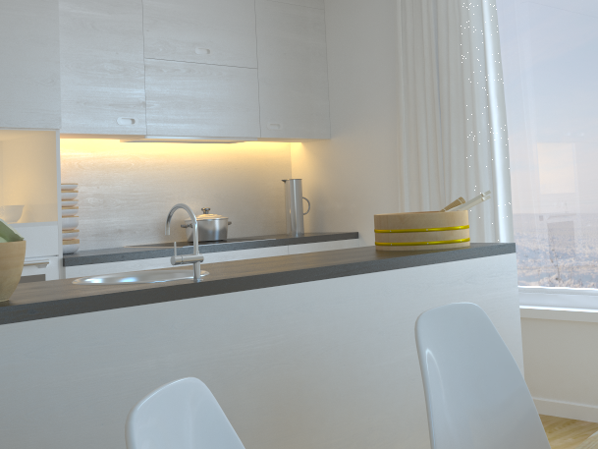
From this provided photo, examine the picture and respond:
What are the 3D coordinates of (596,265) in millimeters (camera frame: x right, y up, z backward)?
(1510, -208, -4412)

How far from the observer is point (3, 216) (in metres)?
4.19

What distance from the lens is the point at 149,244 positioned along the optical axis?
16.8 ft

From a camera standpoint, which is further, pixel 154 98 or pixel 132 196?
pixel 132 196

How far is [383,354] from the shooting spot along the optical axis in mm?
2900

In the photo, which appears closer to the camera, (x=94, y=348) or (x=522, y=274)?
(x=94, y=348)

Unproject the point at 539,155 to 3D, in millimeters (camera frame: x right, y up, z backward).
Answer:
(1288, 366, -4602)

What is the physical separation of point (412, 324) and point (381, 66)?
2598 millimetres

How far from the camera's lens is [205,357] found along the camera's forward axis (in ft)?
7.89

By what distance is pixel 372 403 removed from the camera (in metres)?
2.86

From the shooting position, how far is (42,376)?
2083 mm

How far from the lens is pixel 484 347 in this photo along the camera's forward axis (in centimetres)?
207

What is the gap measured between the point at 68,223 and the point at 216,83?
3.86 ft

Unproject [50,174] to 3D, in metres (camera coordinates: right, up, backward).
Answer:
(-1.17, 0.24, -4.13)

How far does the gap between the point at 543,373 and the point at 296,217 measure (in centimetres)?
182

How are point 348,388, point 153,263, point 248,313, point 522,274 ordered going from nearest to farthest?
point 248,313 → point 348,388 → point 153,263 → point 522,274

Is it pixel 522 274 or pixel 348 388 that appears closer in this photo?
pixel 348 388

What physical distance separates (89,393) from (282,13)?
11.8ft

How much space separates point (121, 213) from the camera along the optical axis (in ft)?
16.4

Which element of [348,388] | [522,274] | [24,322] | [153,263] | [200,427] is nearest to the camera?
[200,427]

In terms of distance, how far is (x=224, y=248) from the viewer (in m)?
4.74

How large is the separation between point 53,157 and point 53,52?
0.49 meters

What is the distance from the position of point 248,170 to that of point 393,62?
118 centimetres
